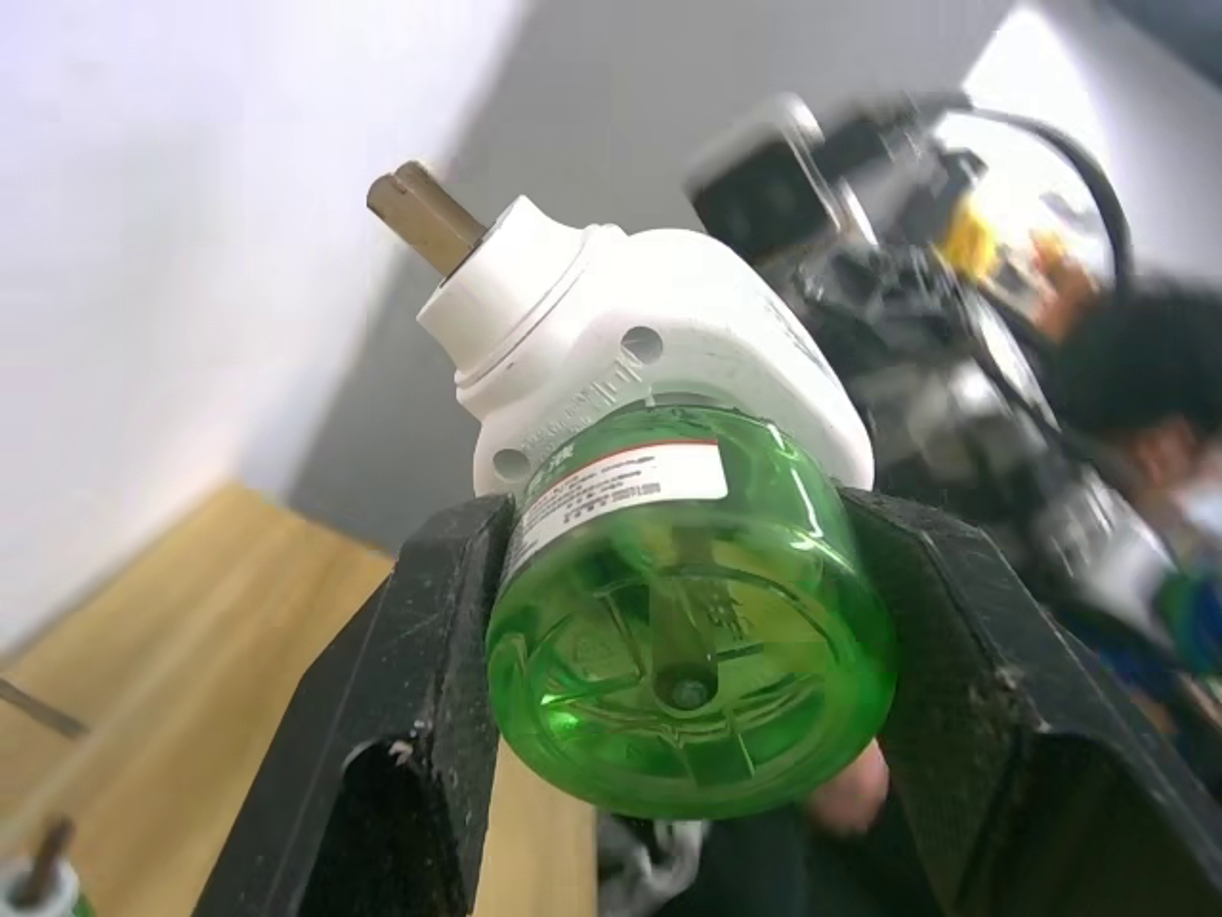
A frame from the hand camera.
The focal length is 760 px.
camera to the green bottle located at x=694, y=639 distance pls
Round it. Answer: about 3 inches
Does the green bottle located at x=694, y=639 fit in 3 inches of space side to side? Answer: yes
